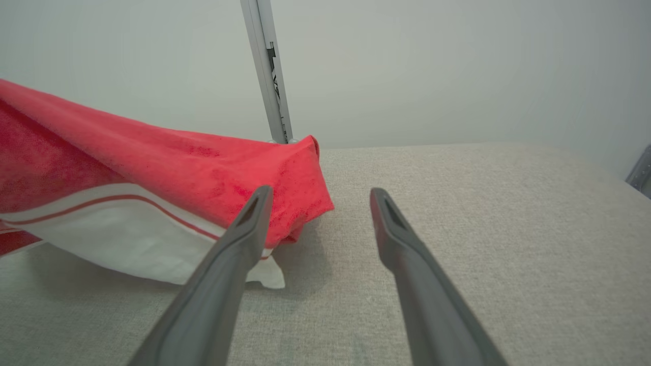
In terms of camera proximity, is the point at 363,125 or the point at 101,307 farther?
the point at 363,125

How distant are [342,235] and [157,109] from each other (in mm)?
747

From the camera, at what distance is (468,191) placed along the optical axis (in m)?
0.289

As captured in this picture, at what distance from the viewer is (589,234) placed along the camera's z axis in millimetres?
222

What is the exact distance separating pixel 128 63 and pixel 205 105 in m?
0.225

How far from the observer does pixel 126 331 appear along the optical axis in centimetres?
18.5

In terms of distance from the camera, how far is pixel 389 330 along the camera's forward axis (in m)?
0.172

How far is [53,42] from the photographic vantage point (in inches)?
24.93

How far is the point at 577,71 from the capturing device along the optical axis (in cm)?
53.9

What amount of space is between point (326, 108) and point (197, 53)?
1.161 feet

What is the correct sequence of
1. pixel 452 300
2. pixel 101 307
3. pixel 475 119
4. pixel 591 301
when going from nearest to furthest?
pixel 452 300 → pixel 591 301 → pixel 101 307 → pixel 475 119

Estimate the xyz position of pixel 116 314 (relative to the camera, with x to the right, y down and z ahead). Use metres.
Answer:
(-0.171, 0.113, 0.196)

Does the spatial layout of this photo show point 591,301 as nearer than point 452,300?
No

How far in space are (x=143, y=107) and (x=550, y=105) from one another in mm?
1109

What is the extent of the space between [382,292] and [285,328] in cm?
7.8

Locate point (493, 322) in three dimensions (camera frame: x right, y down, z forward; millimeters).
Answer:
(121, 102, 170)

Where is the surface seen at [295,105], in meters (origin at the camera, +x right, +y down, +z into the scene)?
(-0.077, -0.202, 0.679)

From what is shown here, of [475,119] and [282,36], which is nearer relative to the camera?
[282,36]

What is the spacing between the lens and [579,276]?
0.189m

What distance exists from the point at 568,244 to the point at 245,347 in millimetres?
288

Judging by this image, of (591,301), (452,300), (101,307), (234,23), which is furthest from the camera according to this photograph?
(234,23)

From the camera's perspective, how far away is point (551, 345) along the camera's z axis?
15.4 centimetres

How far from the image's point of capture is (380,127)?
684 millimetres
